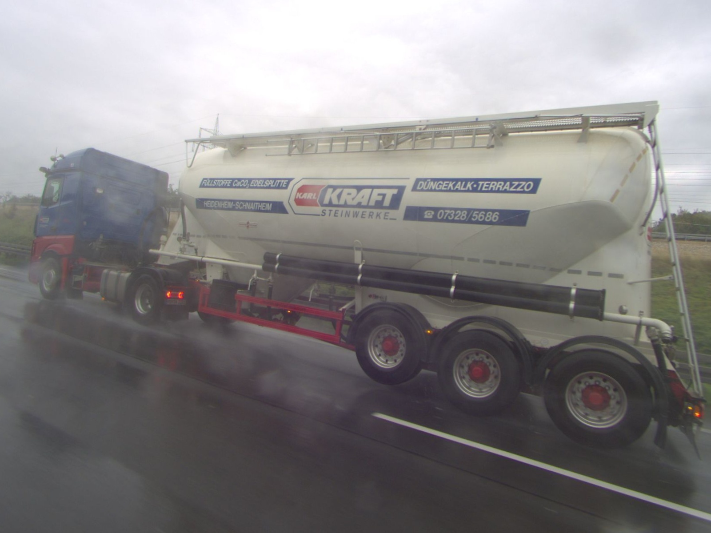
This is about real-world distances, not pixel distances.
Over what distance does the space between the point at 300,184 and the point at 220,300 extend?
2.91m

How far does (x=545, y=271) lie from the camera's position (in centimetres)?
550

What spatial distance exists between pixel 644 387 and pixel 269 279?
5703 millimetres

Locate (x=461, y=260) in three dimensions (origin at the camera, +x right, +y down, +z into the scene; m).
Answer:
(1.41, -0.07, 5.95)

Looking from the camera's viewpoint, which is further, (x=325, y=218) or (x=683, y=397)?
(x=325, y=218)

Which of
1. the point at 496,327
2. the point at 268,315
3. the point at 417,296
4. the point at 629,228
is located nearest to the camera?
the point at 629,228

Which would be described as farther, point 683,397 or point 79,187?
point 79,187

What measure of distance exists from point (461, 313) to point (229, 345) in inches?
160

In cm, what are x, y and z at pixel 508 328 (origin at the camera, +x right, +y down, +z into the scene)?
(200, 78, 580)

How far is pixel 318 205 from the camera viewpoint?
6990 millimetres

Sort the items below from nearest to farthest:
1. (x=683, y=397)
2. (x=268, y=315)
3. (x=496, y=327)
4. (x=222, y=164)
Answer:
(x=683, y=397)
(x=496, y=327)
(x=268, y=315)
(x=222, y=164)

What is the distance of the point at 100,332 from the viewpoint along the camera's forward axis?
9.71 m

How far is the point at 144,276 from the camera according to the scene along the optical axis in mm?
9104

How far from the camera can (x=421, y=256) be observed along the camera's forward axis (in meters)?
6.25

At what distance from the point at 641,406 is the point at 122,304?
9.06 metres

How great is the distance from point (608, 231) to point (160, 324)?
7.37m

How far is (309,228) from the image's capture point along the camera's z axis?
280 inches

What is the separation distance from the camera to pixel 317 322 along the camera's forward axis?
8767mm

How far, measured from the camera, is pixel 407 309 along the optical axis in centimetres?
651

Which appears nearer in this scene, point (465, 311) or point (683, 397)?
point (683, 397)

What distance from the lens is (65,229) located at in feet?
34.5

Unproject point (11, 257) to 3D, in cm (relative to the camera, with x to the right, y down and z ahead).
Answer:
(-1976, -49, 2444)

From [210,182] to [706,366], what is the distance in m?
7.77
